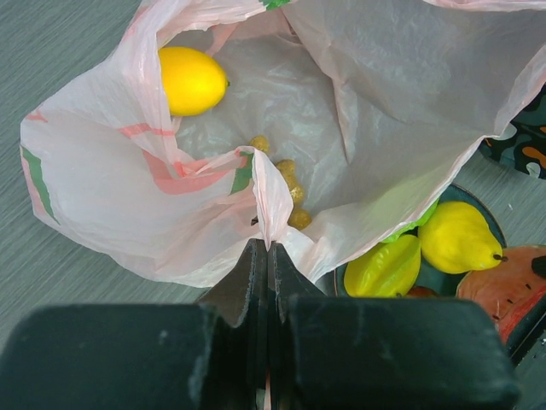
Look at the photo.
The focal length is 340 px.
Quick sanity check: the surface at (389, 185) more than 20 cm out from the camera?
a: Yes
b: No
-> a
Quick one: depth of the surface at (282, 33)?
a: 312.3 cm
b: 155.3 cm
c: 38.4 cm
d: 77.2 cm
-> c
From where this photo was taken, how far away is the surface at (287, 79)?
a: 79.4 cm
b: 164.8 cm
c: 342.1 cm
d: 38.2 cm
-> d
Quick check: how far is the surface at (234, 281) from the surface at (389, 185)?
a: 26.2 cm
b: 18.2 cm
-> a
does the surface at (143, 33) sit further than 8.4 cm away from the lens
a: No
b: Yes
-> b
